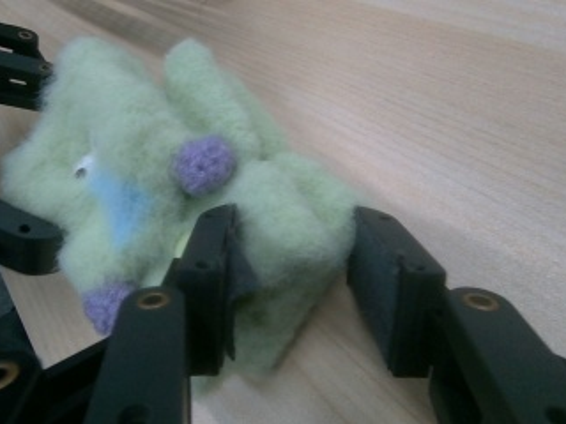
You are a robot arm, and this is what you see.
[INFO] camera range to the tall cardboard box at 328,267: Not visible
